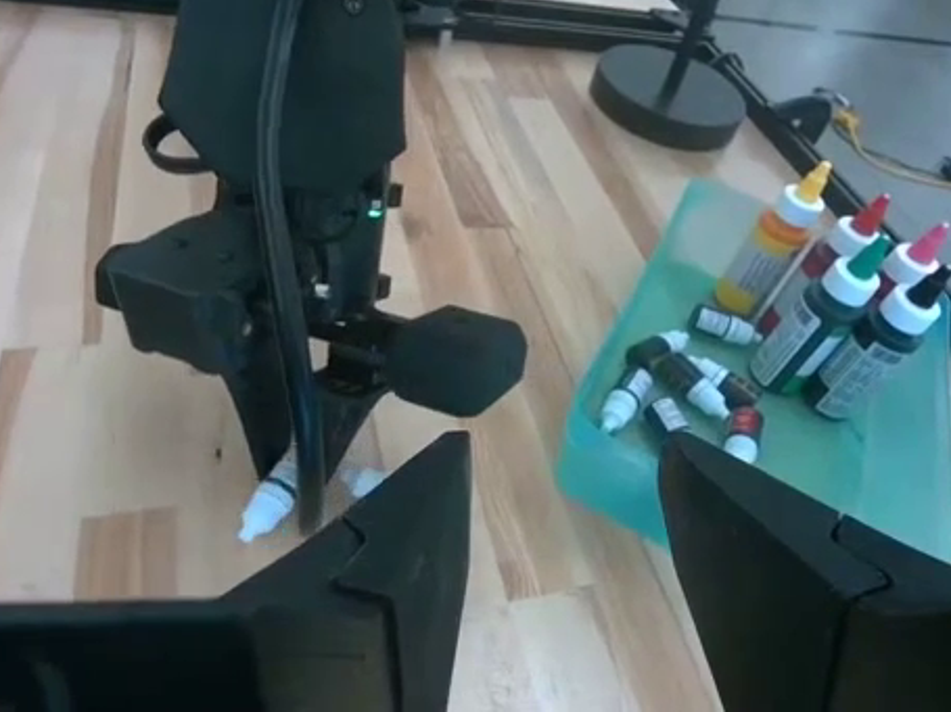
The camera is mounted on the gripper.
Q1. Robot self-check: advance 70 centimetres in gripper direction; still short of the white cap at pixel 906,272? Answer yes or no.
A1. No

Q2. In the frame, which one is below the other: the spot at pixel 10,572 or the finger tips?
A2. The spot at pixel 10,572

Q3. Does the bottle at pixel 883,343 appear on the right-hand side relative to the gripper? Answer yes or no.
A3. Yes

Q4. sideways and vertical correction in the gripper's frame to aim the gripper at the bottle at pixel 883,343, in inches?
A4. 8.2 inches right, then 3.2 inches down

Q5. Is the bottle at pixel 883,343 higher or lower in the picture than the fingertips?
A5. Higher

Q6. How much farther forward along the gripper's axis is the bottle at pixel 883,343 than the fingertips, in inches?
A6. 10.4 inches

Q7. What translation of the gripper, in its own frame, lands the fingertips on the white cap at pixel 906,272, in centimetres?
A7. 23.1 centimetres right, then 4.7 centimetres down, then 29.5 centimetres forward

